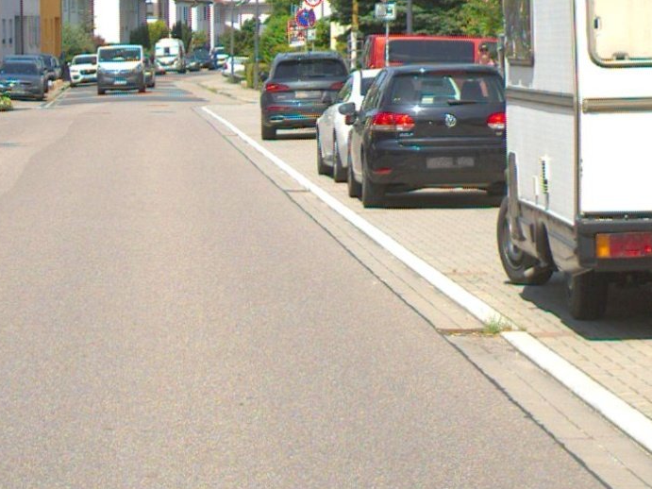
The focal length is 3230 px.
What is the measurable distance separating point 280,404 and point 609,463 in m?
2.43

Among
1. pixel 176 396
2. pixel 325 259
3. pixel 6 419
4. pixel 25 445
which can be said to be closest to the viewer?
pixel 25 445

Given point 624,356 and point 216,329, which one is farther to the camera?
point 216,329

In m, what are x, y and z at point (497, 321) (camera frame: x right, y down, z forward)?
(1.00, 0.45, 19.02)

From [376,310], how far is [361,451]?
6.88 metres

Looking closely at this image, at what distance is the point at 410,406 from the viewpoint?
14356 millimetres

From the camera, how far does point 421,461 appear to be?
12.5 m

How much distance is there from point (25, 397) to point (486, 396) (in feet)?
6.96

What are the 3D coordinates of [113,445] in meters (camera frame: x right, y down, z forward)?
(-0.85, 0.80, 12.94)

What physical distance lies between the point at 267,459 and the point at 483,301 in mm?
7879

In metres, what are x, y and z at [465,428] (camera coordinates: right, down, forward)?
(0.58, 0.76, 13.62)

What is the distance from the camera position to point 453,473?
39.9 ft

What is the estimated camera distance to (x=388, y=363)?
16.3 meters

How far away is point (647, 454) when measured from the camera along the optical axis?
1285 centimetres

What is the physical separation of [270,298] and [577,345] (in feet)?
12.0

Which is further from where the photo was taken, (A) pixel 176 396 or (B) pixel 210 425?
(A) pixel 176 396

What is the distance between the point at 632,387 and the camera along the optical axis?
49.5 feet

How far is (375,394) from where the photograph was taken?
48.7ft

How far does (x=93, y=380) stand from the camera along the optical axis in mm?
15383

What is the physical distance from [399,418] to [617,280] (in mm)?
4667

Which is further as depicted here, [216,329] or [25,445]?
[216,329]

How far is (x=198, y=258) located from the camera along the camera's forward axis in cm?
2474

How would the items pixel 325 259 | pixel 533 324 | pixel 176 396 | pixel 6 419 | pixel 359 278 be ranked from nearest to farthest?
pixel 6 419 → pixel 176 396 → pixel 533 324 → pixel 359 278 → pixel 325 259
